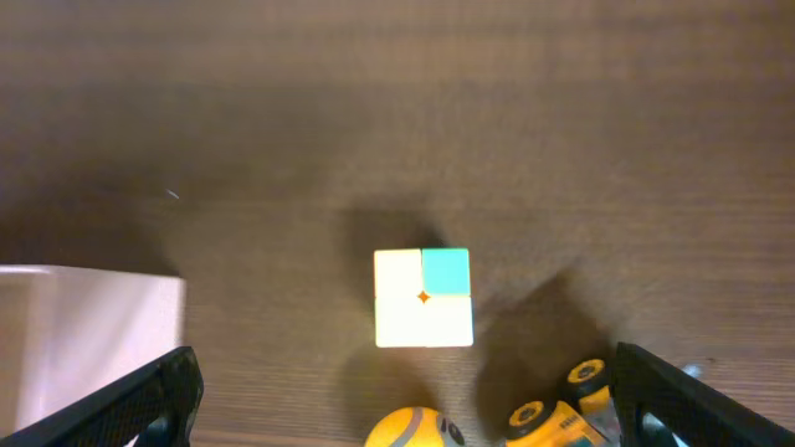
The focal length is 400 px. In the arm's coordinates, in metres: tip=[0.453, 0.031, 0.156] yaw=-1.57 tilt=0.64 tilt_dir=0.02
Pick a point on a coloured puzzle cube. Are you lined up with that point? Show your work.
Coloured puzzle cube: pixel (424, 297)
Spot straight below the gripper: (397, 337)
Gap right in the picture ≈ 0.014 m
Gap up in the picture ≈ 0.021 m
Picture right, in the arm's axes = (cos(yaw), sin(yaw)) = (cos(-1.57), sin(-1.57)) = (0.001, -1.000)
Picture up, in the arm's axes = (-sin(yaw), cos(yaw)) = (1.000, 0.001)
Move = gap right · picture right + gap up · picture up = 0.014 · (0.001, -1.000) + 0.021 · (1.000, 0.001) = (0.021, -0.014) m
New position = tip + move = (0.453, 0.031) + (0.021, -0.014) = (0.474, 0.017) m
Length of the move = √(0.021² + (-0.014)²) = 0.025 m
Lined up (within 0.02 m)? 0.025 ≥ 0.02, so no
